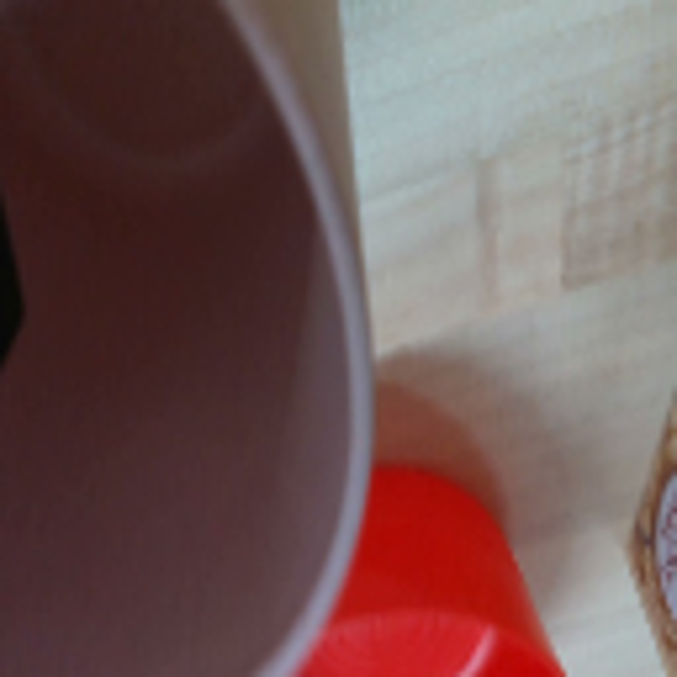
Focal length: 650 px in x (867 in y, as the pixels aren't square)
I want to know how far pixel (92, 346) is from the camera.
Pixel (92, 346) sits about 11.1 cm away.
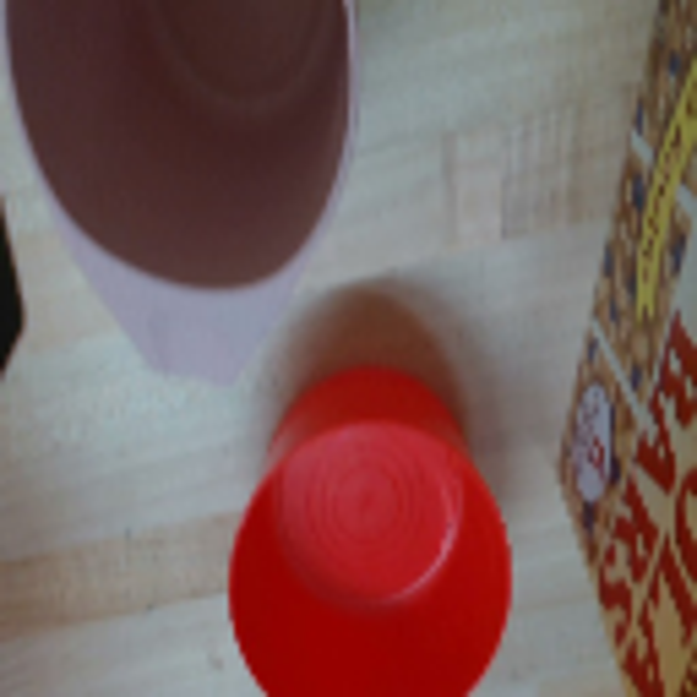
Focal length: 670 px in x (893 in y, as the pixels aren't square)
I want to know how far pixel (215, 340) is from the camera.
Pixel (215, 340) sits about 16.6 cm away.
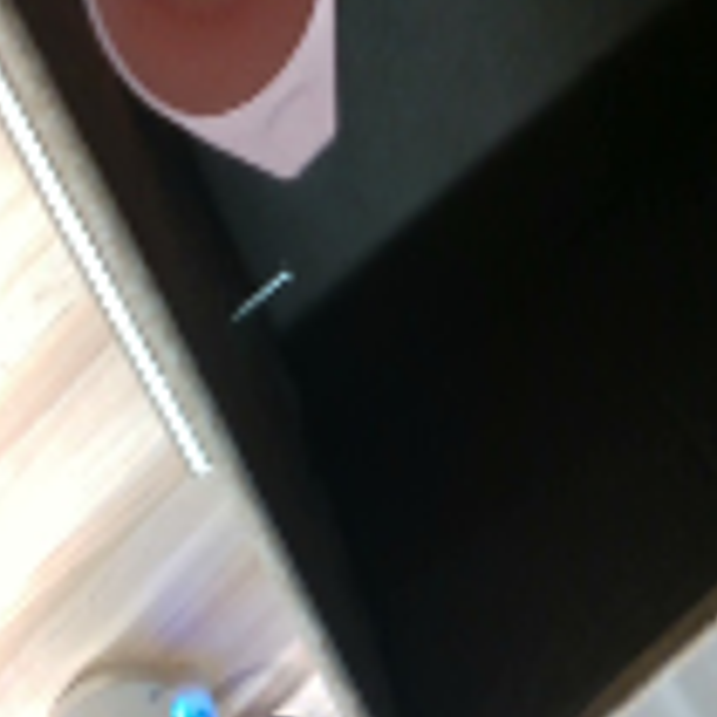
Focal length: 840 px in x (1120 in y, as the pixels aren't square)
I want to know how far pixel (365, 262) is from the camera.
Pixel (365, 262) sits about 42.9 cm away.
